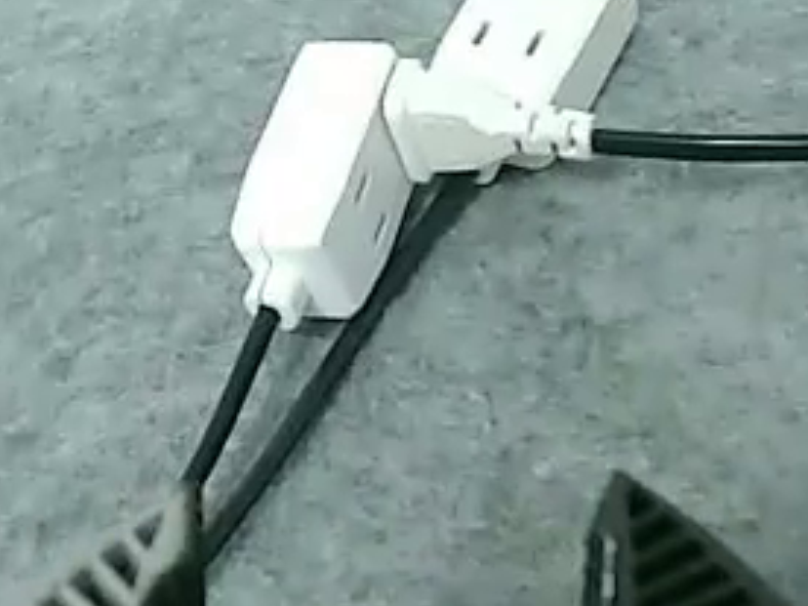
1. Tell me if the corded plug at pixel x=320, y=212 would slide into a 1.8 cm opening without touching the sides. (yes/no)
No.
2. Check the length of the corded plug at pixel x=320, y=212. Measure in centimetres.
5.5 cm.
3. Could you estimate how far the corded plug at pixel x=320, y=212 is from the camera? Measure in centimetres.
23.6 cm.
